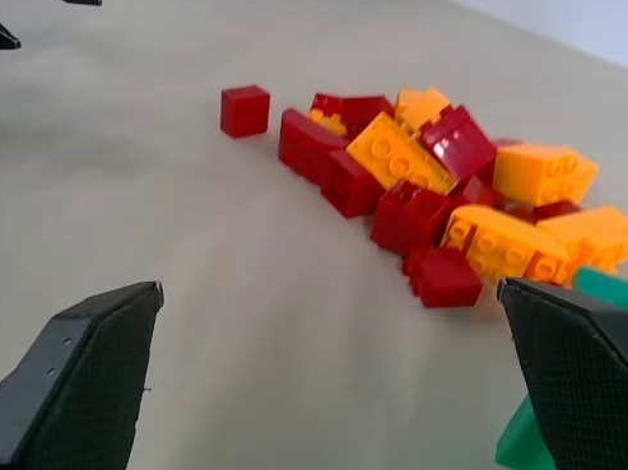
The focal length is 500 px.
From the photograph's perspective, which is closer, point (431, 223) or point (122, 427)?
point (122, 427)

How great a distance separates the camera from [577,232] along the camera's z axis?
25.3cm

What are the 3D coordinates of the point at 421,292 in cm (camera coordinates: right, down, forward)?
(5.3, 2.8, 24.9)

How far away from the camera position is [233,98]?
1.132ft

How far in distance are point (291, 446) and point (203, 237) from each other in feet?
0.424

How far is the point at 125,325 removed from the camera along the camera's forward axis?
0.083 metres

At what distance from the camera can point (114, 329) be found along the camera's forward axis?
0.255 ft

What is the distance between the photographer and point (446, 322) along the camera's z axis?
0.241m

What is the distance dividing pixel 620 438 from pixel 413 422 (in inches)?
5.44

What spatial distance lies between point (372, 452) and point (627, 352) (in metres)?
0.134

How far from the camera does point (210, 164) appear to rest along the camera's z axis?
33.6cm

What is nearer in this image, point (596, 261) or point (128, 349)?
point (128, 349)

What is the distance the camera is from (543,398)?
0.281ft

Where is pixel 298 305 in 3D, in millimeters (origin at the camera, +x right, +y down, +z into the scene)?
(-7, 34, 240)

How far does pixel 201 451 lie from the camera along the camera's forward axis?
174 mm

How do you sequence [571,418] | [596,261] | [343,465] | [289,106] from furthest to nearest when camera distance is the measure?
[289,106] → [596,261] → [343,465] → [571,418]

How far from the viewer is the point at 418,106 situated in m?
0.330

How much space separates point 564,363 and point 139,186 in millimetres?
272

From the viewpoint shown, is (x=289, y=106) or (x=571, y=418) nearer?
(x=571, y=418)

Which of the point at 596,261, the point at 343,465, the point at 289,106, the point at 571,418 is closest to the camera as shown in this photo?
the point at 571,418

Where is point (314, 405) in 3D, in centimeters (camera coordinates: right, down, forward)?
(0.0, 6.8, 19.6)

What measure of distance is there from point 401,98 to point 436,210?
114 mm

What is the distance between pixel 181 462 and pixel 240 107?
0.803 ft
